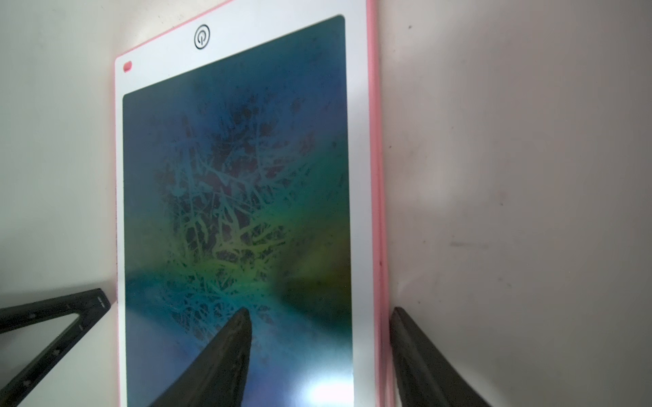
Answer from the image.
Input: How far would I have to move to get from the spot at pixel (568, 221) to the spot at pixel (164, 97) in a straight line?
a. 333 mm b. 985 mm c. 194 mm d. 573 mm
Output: c
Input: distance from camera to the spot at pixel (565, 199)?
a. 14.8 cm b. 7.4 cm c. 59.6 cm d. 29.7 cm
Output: b
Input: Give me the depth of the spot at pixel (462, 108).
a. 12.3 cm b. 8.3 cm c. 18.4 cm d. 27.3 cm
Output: b
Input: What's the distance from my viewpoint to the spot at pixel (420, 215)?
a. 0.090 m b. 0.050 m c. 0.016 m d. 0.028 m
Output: a
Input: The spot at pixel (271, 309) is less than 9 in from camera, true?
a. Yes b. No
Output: a
